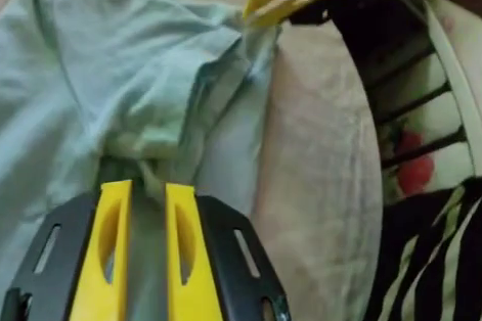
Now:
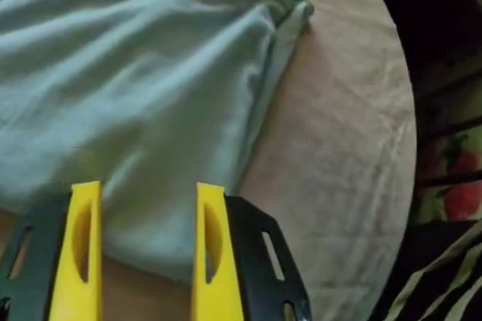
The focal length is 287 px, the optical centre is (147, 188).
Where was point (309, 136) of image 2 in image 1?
[297, 140]
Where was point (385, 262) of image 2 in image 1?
[374, 235]
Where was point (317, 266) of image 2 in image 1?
[326, 248]
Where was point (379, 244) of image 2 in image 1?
[366, 220]
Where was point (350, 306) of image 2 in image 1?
[357, 277]
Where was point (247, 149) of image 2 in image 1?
[257, 158]
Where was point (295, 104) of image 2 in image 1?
[281, 114]
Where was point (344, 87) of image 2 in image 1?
[313, 94]
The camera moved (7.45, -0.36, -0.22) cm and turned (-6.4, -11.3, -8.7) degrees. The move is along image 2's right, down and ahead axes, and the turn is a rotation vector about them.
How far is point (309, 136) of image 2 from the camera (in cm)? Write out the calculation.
Match in image 1: (297, 140)
Lens distortion: too large to triangulate
Depth ≈ 25.4 cm
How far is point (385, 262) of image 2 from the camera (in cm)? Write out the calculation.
Match in image 1: (374, 235)
Lens distortion: too large to triangulate
Depth ≈ 25.3 cm
